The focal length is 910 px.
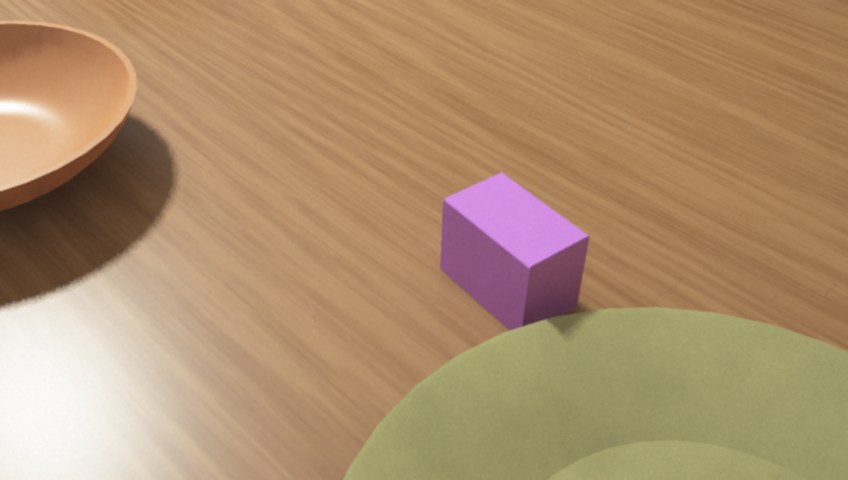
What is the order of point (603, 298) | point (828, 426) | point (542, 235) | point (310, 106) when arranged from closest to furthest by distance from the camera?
point (828, 426) → point (542, 235) → point (603, 298) → point (310, 106)

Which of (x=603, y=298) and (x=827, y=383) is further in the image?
(x=603, y=298)

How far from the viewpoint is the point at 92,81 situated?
431mm

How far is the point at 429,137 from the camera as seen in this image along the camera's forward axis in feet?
1.414

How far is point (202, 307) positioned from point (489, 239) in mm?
111

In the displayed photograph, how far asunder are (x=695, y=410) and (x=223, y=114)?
0.264 meters

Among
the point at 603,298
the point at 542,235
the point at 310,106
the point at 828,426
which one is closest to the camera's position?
the point at 828,426

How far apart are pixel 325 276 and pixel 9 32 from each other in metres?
0.218

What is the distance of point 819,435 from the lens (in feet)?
0.950

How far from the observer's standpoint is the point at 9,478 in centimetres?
28.2

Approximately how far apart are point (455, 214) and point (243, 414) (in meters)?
0.104

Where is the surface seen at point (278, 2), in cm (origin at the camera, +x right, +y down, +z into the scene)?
(-8.6, -14.0, 53.6)

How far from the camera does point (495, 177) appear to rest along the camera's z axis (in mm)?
348

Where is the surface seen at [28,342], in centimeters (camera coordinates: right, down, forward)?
(-14.2, 3.7, 32.6)

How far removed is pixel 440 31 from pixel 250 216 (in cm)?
18.8

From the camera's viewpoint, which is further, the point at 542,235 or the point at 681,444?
the point at 542,235

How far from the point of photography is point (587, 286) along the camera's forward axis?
1.162ft

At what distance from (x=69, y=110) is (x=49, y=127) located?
0.042ft

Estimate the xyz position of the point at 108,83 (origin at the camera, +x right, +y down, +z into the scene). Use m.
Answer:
(-0.147, -0.073, 0.424)

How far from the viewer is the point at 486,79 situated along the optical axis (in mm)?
473

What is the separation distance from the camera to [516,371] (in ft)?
0.985

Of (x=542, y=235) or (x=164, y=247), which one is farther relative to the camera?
(x=164, y=247)

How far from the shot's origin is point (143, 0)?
53.4 cm
